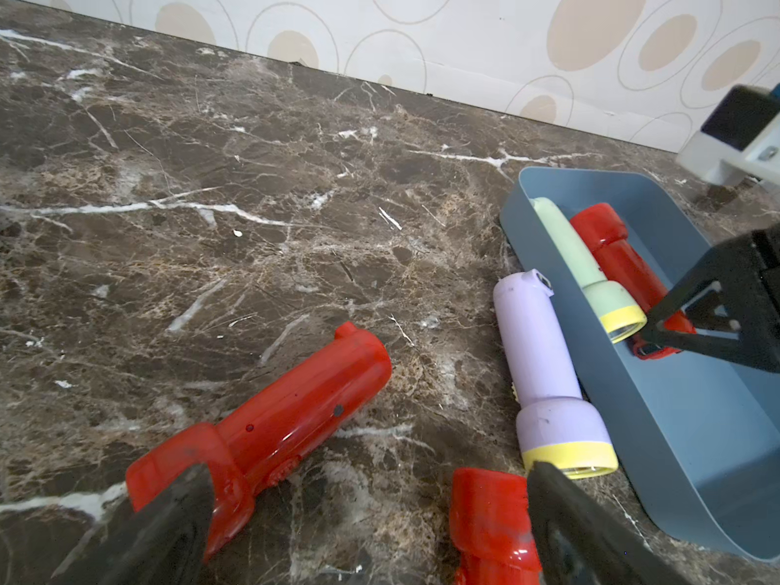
Would a small rightward shift of the gripper, as seen by the wrist camera, take it away from or toward the glossy red plastic cylinder flashlight near (253,447)? Answer: away from
If the wrist turned the camera toward the glossy red plastic cylinder flashlight near (253,447), would it be turning left or right? Answer: left
If a hook dragged the lilac flashlight near (562,429) horizontally until it lined up with the picture's centre, would it move left or right? Answer: left
Would taping a card over the left half of the image leave the lilac flashlight near (562,429) mostly uncovered? Answer: yes
